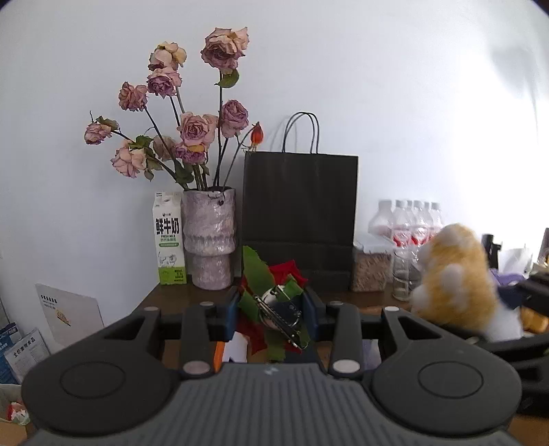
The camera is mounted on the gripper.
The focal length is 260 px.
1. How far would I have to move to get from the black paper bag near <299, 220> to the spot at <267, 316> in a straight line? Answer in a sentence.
Measured in 3D, the distance from the black paper bag near <299, 220> to the spot at <267, 316> is 44.5 cm.
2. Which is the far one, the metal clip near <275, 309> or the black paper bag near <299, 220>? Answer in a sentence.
Looking at the metal clip near <275, 309> and the black paper bag near <299, 220>, the one further back is the black paper bag.
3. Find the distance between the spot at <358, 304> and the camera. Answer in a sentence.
The camera's distance to the spot at <358, 304> comes out to 54.9 cm.
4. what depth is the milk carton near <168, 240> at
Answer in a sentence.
Looking through the camera, the milk carton near <168, 240> is about 59.9 cm away.
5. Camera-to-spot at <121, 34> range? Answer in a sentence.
The camera is separated from the spot at <121, 34> by 55.1 cm.
